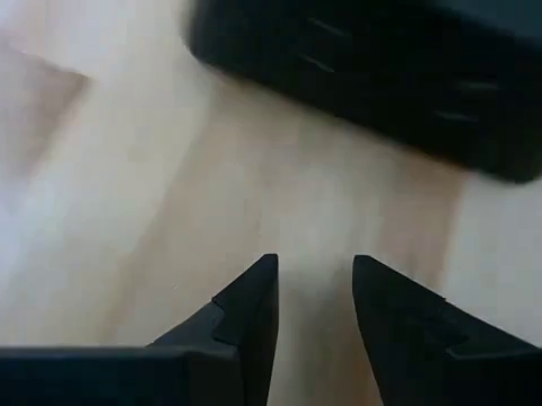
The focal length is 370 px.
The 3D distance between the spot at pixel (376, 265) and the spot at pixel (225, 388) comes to 5.9 centimetres.
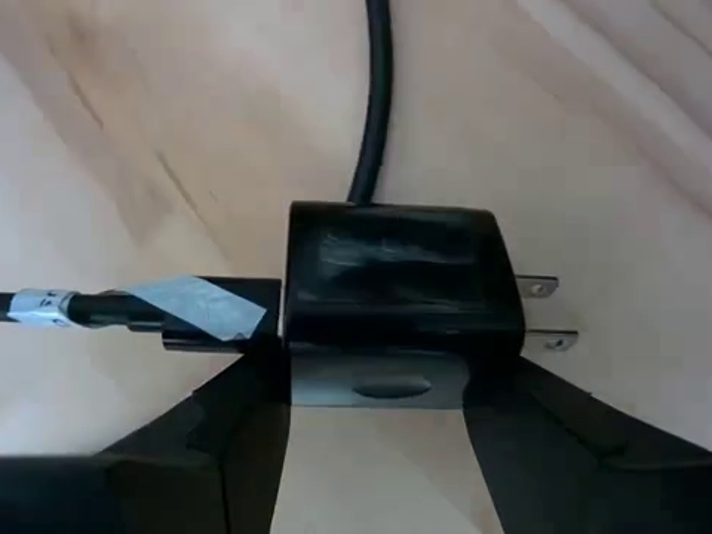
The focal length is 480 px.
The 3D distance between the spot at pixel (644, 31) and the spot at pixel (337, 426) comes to 11.6 centimetres.
